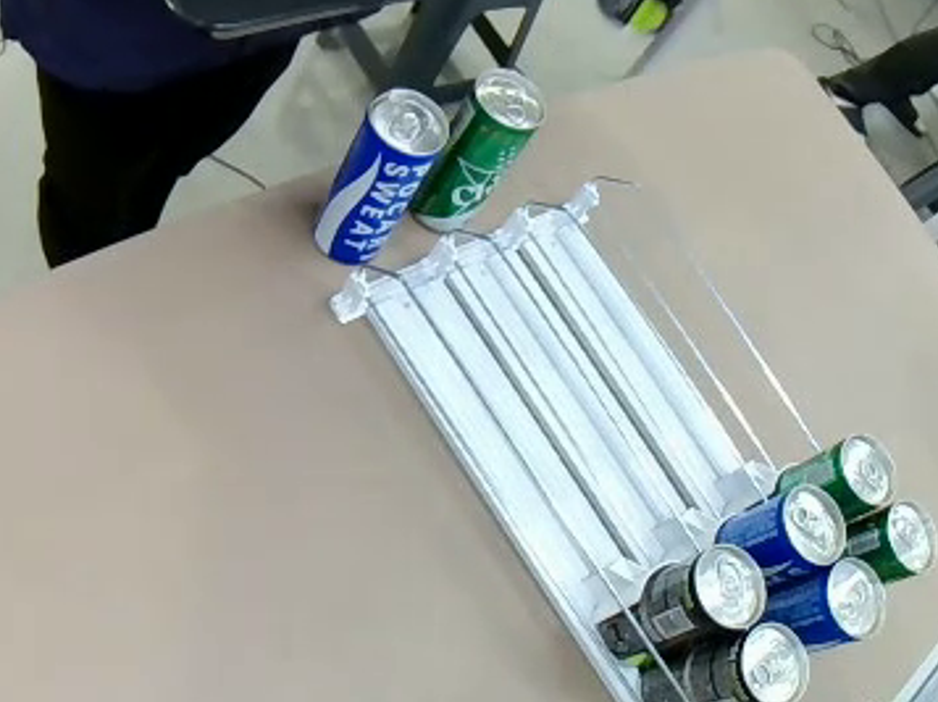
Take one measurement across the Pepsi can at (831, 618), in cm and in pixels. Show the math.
Actual size ≈ 4.4 cm
Endpoints: (813, 578), (842, 643)
Size in pixels = sqrt((842 - 813)^2 + (643 - 578)^2) = 71 px
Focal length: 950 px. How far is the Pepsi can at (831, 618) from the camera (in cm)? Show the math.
Depth = focal length * actual size / size in pixels = 950 * 4.4 / 71 = 58.9 cm
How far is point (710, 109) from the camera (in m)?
0.894
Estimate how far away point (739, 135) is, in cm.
90.0
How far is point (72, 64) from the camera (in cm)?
75.4
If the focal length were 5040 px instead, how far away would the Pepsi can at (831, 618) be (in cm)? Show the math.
Depth = focal length * actual size / size in pixels = 5040 * 4.4 / 71 = 312.3 cm
